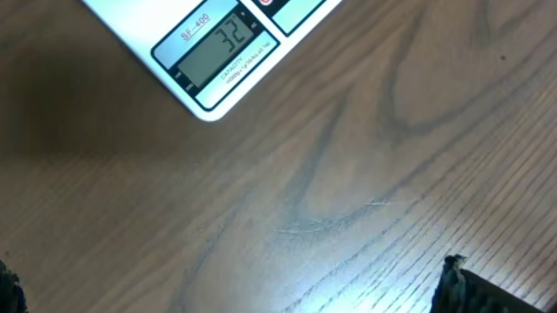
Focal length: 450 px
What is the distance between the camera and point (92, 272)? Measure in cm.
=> 28.2 cm, roughly.
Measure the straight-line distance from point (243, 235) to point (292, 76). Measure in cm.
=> 11.3 cm
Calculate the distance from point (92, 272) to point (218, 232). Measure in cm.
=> That's roughly 8.6 cm.
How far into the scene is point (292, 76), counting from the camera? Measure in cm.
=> Around 31.0 cm.
